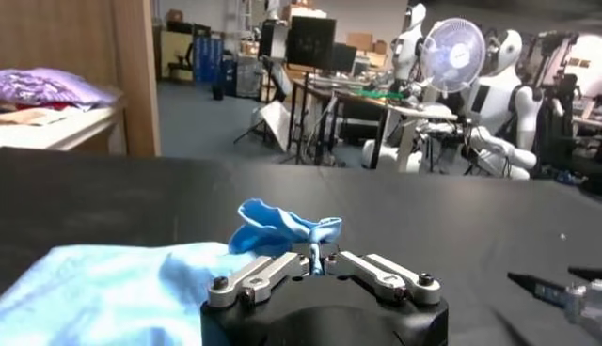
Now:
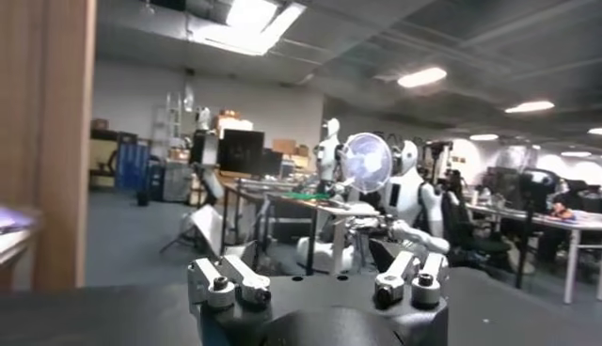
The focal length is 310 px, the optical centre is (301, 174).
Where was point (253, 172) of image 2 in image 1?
[321, 66]
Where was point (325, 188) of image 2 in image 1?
[400, 88]
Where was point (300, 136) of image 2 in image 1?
[379, 31]
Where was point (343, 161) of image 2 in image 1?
[424, 56]
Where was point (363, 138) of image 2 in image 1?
[452, 26]
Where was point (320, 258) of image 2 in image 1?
[384, 161]
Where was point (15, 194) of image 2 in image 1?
[102, 77]
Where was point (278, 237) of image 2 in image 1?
[345, 138]
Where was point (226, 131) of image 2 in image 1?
[294, 18]
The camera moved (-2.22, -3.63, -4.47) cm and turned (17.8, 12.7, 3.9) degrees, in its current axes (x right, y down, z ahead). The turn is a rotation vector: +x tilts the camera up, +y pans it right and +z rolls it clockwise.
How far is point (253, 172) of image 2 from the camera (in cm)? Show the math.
Match in image 1: (321, 66)
Lens distortion: small
Without the rotation = (321, 66) rotated by (-17.8, -12.7, -3.9) degrees = (248, 167)
Disparity in x = 248 - 253 = -5 px, too small to triangulate
Depth by eye ≈ 227.9 cm
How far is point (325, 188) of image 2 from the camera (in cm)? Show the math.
Match in image 1: (400, 88)
Lens distortion: small
Without the rotation = (400, 88) rotated by (-17.8, -12.7, -3.9) degrees = (323, 184)
Disparity in y = 184 - 188 = -4 px, too small to triangulate
Depth by eye ≈ 307.9 cm
